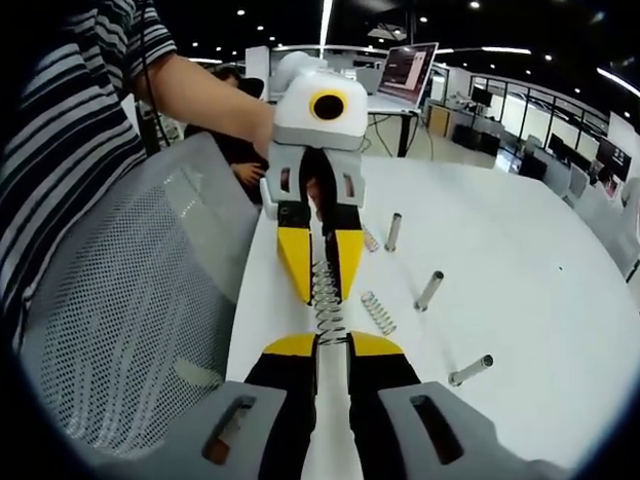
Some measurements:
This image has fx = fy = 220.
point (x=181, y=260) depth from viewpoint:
202mm
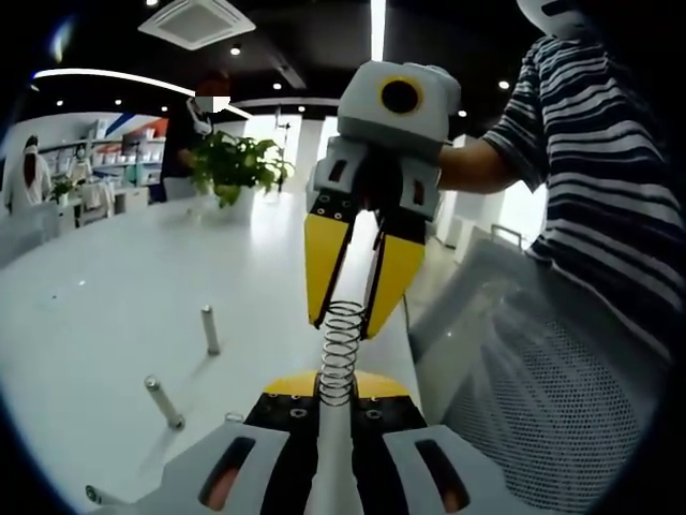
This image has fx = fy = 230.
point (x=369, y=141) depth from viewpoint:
143mm
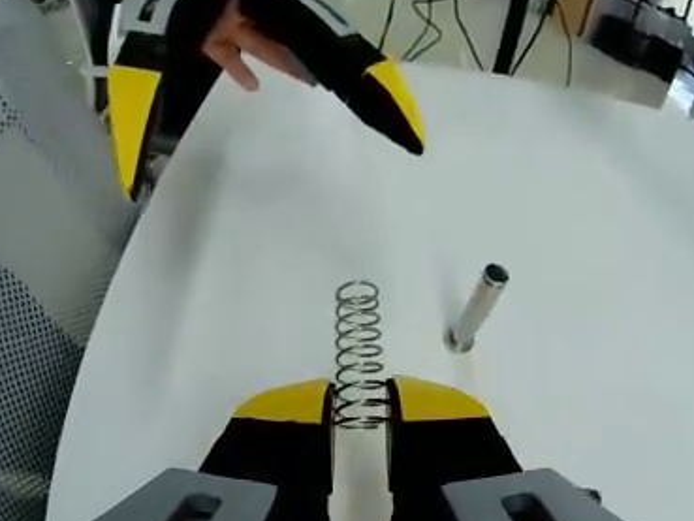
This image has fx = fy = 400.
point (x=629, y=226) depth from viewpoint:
284mm
